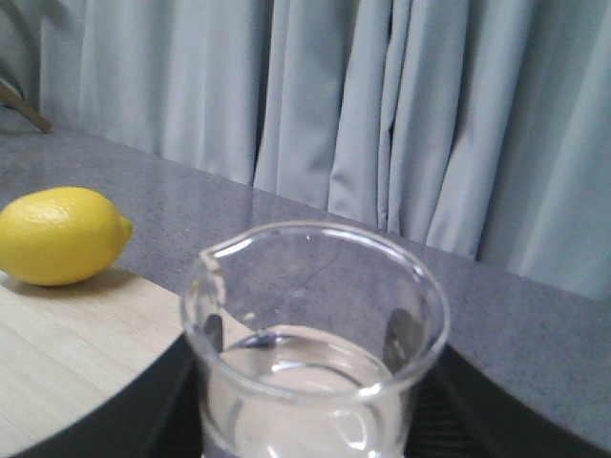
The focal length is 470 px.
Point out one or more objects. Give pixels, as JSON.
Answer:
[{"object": "glass beaker", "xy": [315, 343]}]

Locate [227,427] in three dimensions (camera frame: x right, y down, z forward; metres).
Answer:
(-0.015, 0.037, 0.084)

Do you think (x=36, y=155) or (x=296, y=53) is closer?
(x=296, y=53)

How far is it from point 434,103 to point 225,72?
0.298m

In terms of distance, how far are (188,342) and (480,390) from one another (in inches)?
2.16

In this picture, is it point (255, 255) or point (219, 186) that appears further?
point (219, 186)

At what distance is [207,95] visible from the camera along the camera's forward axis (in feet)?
2.243

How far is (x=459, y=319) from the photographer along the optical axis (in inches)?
16.17

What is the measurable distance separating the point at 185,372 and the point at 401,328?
47 mm

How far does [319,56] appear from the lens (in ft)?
1.938

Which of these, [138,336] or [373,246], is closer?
[373,246]

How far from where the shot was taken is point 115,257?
0.329 metres

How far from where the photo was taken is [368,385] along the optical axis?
12.3cm

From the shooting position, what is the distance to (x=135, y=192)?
1.919 ft

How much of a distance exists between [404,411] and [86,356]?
0.765 ft

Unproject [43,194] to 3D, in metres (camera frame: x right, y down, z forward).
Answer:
(-0.177, -0.016, 0.313)

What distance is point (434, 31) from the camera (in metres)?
0.512

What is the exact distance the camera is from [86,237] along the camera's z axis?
0.302 m
